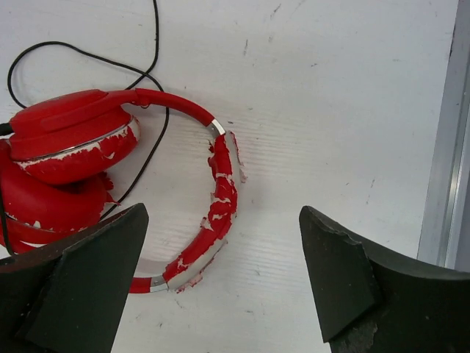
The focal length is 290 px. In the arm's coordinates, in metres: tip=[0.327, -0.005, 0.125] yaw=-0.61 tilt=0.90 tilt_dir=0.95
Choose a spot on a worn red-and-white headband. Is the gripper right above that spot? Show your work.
Worn red-and-white headband: at (223, 199)
Going straight down, the gripper lands at: (225, 202)
Offset right in the image ≈ -0.002 m
Offset up in the image ≈ 0.002 m
Image right, in the arm's axes = (cos(yaw), sin(yaw)) = (cos(-0.61), sin(-0.61)) = (0.820, -0.573)
Image up, in the arm's axes = (-sin(yaw), cos(yaw)) = (0.573, 0.820)
Move = offset right · image right + offset up · image up = -0.002 · (0.820, -0.573) + 0.002 · (0.573, 0.820) = (0.000, 0.003) m
Target = tip + move = (0.327, -0.005) + (0.000, 0.003) = (0.327, -0.002) m
Length of the move = √(0.000² + 0.003²) = 0.003 m
Lined up (within 0.02 m)? 0.003 < 0.02, so yes
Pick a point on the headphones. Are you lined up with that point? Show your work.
Headphones: at (74, 139)
Going straight down, the gripper lands at: (225, 202)
Offset right in the image ≈ -0.099 m
Offset up in the image ≈ 0.044 m
Image right, in the arm's axes = (cos(yaw), sin(yaw)) = (cos(-0.61), sin(-0.61)) = (0.820, -0.573)
Image up, in the arm's axes = (-sin(yaw), cos(yaw)) = (0.573, 0.820)
Move = offset right · image right + offset up · image up = -0.099 · (0.820, -0.573) + 0.044 · (0.573, 0.820) = (-0.056, 0.093) m
Target = tip + move = (0.327, -0.005) + (-0.056, 0.093) = (0.271, 0.088) m
Length of the move = √((-0.056)² + 0.093²) = 0.109 m
Lined up (within 0.02 m)? 0.109 ≥ 0.02, so no
